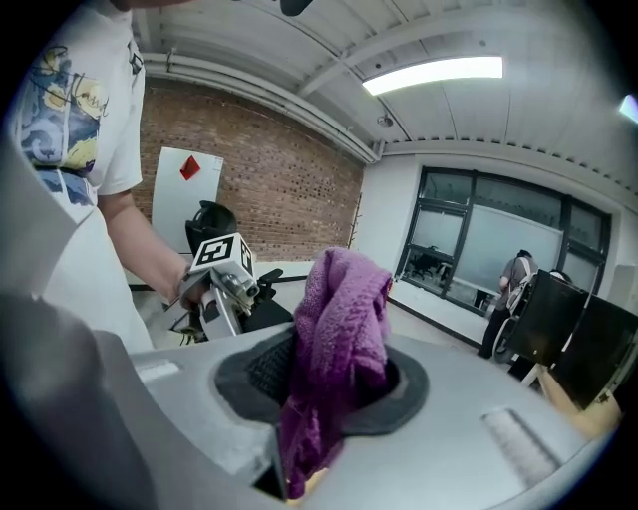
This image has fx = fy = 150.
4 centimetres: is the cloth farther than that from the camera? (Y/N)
Y
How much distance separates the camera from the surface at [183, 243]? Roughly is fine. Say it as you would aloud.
ninety-four centimetres
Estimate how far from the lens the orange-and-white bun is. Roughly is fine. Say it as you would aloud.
not found
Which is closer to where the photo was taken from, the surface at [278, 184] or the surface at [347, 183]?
the surface at [278, 184]
